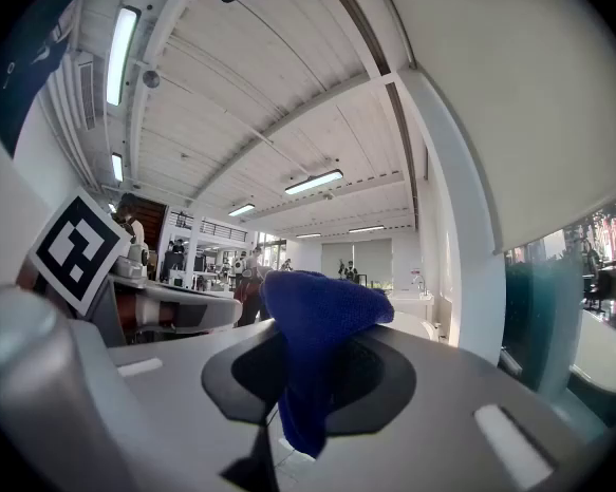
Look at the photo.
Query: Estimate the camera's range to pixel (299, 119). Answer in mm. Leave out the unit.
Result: 1576
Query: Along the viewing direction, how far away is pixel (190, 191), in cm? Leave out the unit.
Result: 367.2
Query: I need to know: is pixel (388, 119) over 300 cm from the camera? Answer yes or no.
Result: no
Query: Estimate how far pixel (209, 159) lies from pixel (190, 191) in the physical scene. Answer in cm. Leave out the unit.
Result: 176.2
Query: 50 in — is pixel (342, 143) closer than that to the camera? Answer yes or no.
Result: no
